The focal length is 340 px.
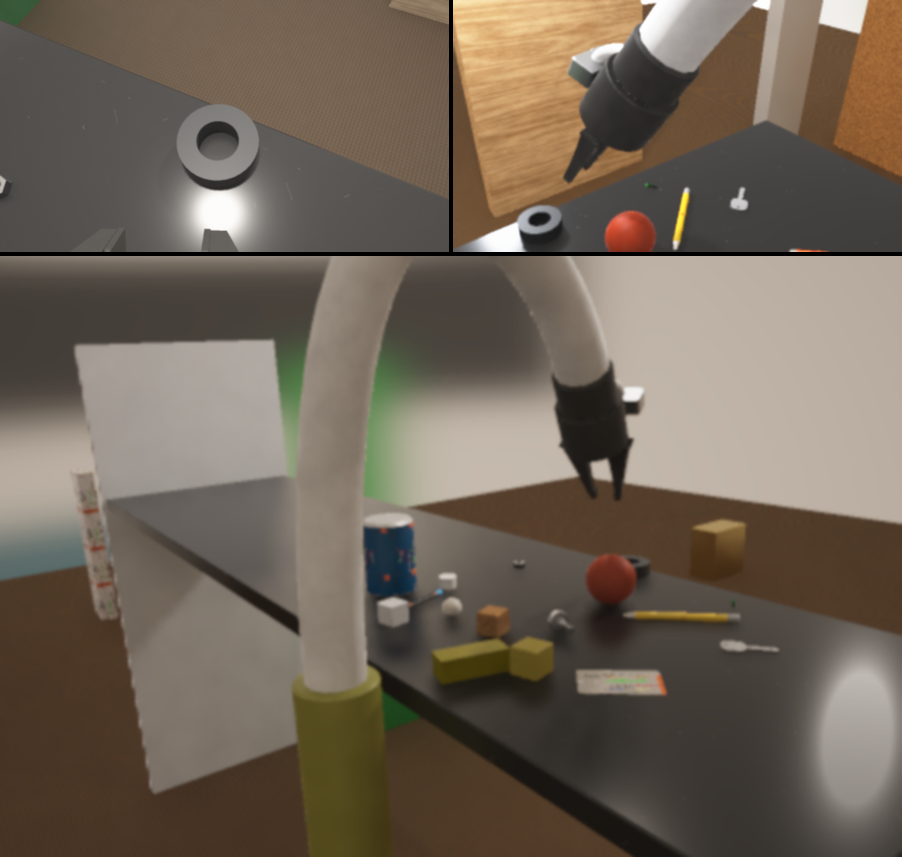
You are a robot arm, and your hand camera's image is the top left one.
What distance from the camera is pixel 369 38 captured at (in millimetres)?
1403

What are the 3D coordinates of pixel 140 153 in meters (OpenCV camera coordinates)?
(-0.067, 0.022, 0.269)

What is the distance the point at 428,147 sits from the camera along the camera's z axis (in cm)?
119.4

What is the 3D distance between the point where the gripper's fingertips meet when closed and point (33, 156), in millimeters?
207

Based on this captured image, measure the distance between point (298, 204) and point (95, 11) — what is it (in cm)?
152.9

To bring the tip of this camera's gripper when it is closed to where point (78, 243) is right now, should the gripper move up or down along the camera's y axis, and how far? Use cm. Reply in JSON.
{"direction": "down", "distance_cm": 4.5}

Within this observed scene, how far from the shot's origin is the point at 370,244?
23.5 centimetres

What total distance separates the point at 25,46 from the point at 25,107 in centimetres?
6.8

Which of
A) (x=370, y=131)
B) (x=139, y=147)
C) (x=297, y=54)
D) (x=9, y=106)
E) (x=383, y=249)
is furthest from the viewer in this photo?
(x=297, y=54)

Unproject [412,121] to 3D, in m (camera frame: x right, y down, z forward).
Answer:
(0.689, -0.017, 1.238)

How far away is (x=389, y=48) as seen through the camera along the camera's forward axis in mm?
1377

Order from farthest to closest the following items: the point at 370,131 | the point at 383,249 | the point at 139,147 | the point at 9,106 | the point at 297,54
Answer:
1. the point at 297,54
2. the point at 370,131
3. the point at 9,106
4. the point at 139,147
5. the point at 383,249

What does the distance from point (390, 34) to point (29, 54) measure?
1.434 meters

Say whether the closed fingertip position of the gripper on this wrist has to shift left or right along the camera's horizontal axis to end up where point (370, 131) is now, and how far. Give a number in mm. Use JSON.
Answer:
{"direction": "right", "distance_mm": 552}

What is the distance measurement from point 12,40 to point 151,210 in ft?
0.720

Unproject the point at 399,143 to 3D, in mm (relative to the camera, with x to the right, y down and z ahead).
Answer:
(625, 61, 1205)

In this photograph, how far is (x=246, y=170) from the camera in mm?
242

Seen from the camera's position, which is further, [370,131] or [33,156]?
[370,131]

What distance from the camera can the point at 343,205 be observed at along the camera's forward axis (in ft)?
0.809

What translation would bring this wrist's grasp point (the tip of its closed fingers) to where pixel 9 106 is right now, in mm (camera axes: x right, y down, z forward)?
(-166, -56, 177)

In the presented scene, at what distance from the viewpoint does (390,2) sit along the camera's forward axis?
1479 millimetres

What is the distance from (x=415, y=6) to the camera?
1.408 m

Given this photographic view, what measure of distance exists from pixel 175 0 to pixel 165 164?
55.38 inches

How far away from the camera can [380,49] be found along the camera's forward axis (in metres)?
1.376

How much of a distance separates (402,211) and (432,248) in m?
0.029

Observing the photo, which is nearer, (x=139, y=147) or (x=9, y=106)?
(x=139, y=147)

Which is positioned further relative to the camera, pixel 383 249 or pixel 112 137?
pixel 112 137
